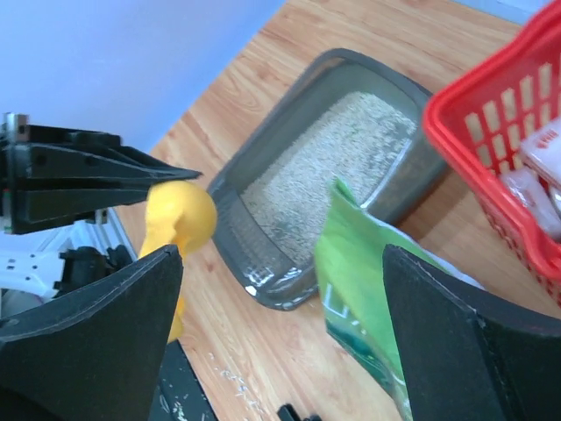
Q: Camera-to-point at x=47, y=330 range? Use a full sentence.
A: Along the camera's viewing axis, the point at x=47, y=330 is 6.8 centimetres out.
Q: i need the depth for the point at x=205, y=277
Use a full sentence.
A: The estimated depth of the point at x=205, y=277 from the camera is 64.0 centimetres.
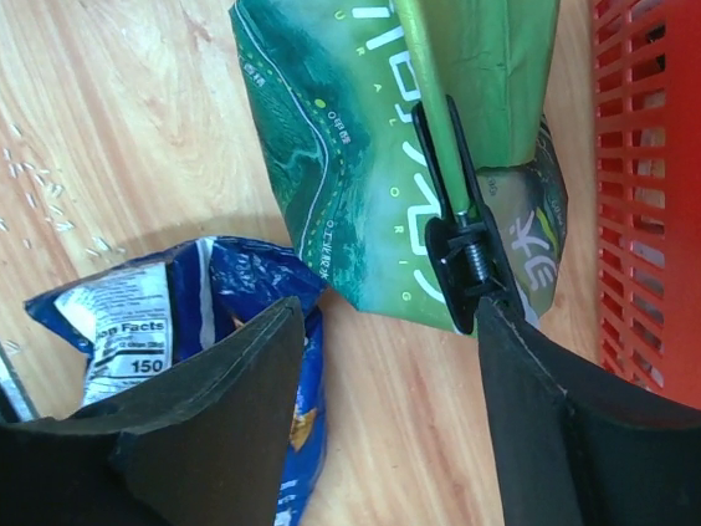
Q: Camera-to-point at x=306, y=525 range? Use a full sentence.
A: Along the camera's viewing axis, the point at x=306, y=525 is 40.6 centimetres out.
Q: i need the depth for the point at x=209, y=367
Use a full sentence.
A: The estimated depth of the point at x=209, y=367 from the camera is 9.8 centimetres.
